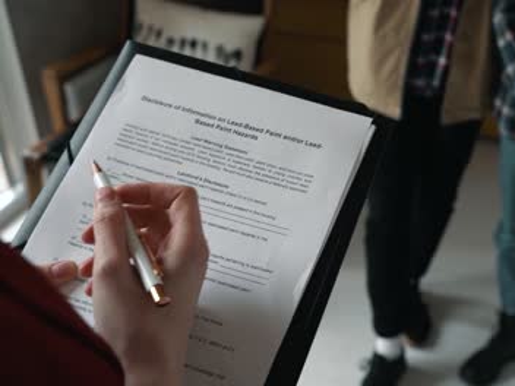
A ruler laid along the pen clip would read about 38 millimetres.
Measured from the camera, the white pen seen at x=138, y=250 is 713 millimetres away.
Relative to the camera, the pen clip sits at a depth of 721 millimetres.
